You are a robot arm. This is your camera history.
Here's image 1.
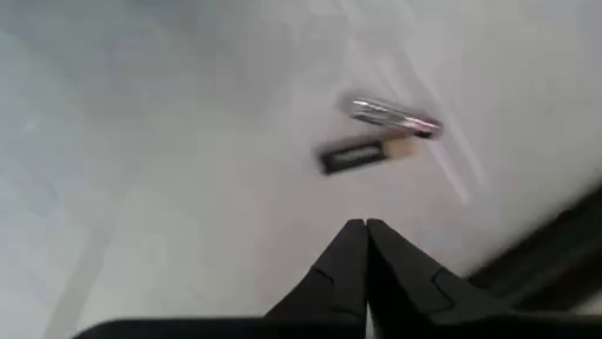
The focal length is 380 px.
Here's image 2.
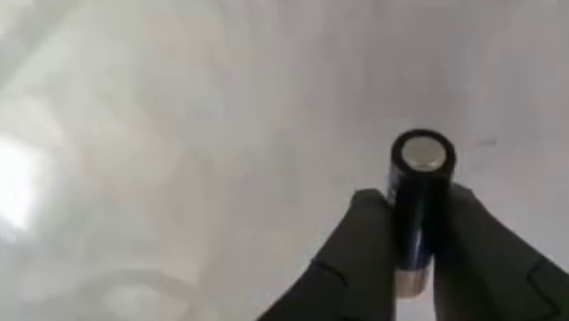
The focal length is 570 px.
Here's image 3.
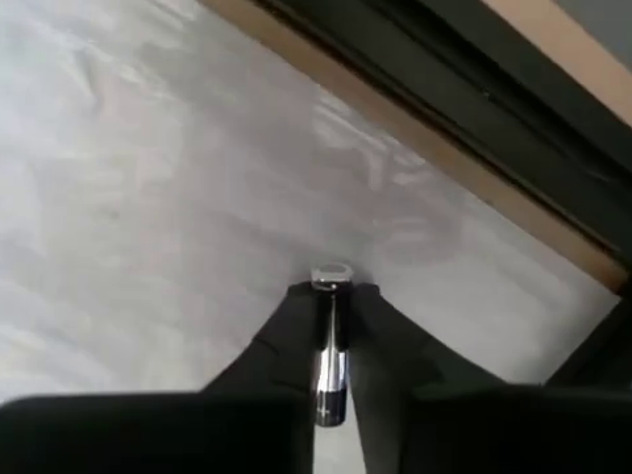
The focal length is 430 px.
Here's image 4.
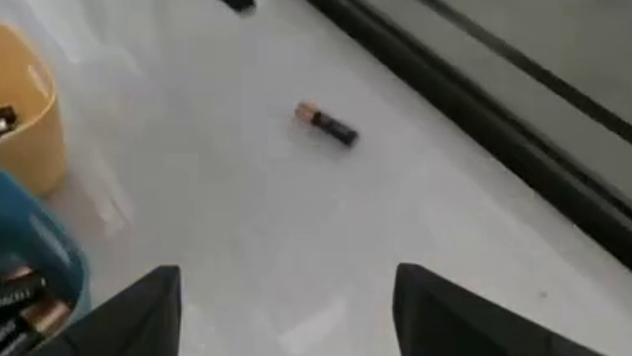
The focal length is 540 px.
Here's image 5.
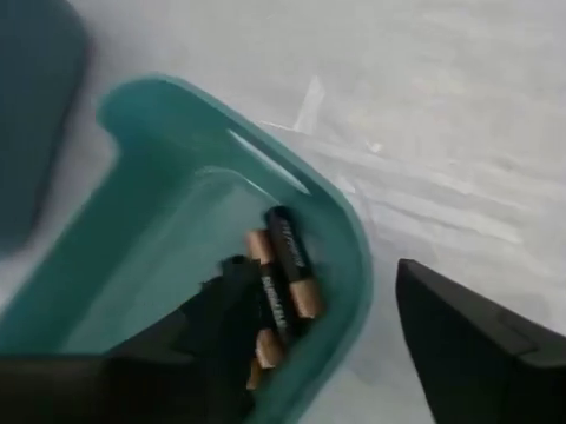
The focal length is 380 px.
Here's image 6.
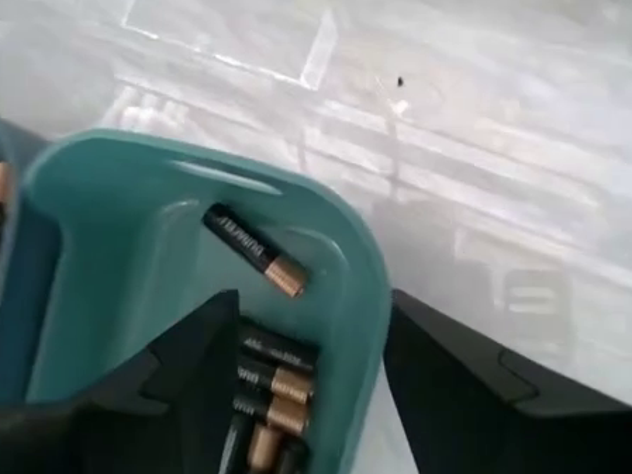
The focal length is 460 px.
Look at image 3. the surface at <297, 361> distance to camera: 3 inches
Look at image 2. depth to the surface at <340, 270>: 3 inches
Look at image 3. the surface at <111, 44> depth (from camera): 3 inches
